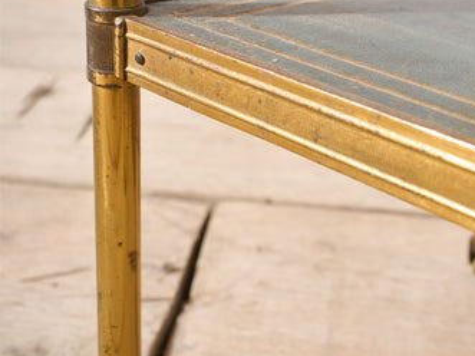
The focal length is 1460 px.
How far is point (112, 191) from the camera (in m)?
0.554
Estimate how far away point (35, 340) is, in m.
0.704
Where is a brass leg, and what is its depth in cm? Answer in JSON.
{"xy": [112, 305], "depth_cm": 57.1}
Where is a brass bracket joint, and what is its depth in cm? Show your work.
Location: (108, 43)
Opposite edges: (102, 85), (112, 9)
Size in pixels = sqrt((112 - 102)**2 + (85 - 9)**2) = 77 px
True size ~ 2.8 cm
Distance from the camera = focal length * true size / size in pixels = 1460 * 2.8 / 77 = 53.1 cm
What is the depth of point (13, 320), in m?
0.719
